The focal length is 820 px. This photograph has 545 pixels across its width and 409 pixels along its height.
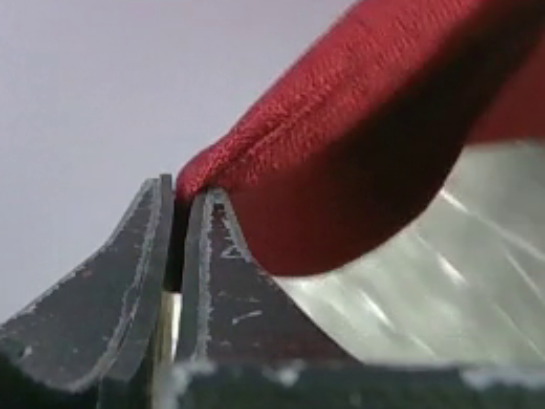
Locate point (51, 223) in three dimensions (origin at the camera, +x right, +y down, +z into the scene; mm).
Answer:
(-135, 11, 500)

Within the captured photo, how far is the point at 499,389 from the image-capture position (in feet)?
0.113

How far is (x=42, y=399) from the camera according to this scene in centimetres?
4.3

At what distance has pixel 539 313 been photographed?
0.563 metres

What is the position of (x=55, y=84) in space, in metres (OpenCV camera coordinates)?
(-0.116, -0.064, 0.428)

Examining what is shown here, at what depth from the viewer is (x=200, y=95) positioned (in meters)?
0.500

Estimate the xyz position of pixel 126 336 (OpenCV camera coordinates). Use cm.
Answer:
(-1.4, 1.3, 8.3)

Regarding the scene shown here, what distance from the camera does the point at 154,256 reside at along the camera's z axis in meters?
0.106

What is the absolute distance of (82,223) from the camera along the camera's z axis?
1.697ft

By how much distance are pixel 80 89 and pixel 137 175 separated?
0.294 ft

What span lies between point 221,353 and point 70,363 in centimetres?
1.4

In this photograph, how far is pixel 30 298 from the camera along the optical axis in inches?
21.12

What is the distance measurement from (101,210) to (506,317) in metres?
0.277

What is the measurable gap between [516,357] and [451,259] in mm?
81

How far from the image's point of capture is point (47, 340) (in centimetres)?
8.0

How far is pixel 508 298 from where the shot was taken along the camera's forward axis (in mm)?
574
